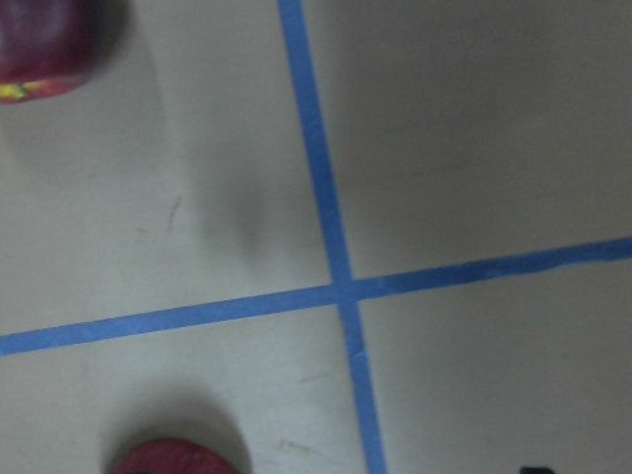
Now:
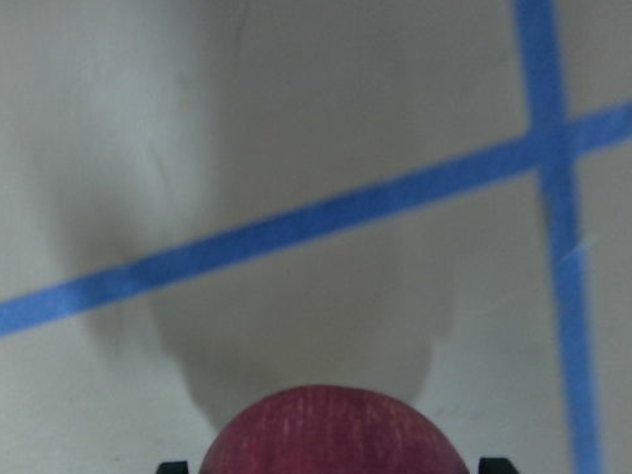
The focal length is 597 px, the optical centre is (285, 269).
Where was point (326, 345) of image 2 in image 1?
[214, 388]
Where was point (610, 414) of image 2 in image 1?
[397, 462]
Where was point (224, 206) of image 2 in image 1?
[161, 294]
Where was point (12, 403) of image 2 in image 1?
[15, 397]
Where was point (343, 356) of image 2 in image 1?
[224, 396]
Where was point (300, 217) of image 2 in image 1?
[205, 306]
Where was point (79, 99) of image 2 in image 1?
[88, 225]
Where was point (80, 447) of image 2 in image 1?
[52, 433]
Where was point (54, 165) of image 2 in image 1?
[68, 258]
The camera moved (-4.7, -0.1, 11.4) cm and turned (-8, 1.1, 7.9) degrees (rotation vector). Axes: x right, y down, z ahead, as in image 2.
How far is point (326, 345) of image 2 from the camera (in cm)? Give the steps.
In image 1: (214, 388)
Lens distortion: small
Corrected for the turn = (214, 388) rotated by (8, -1.1, -7.9) degrees = (215, 313)
Parallax in x = 215 - 326 = -111 px
Pixels from centre = 215 - 285 = -70 px
Depth = (focal length * move right - pixels from centre * move ahead) / parallax = (597 * (-4.7) - (-70) * 11.4) / (-111) = (-2805.9 - (-798)) / (-111) = -2007.9 / (-111) = 18.1 cm
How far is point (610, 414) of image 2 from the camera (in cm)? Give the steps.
In image 1: (397, 462)
Lens distortion: small
Corrected for the turn = (397, 462) rotated by (8, -1.1, -7.9) degrees = (401, 357)
Parallax in x = 401 - 610 = -209 px
Pixels from centre = 401 - 285 = 116 px
Depth = (focal length * move right - pixels from centre * move ahead) / parallax = (597 * (-4.7) - 116 * 11.4) / (-209) = (-2805.9 - 1322.4) / (-209) = -4128.3 / (-209) = 19.8 cm
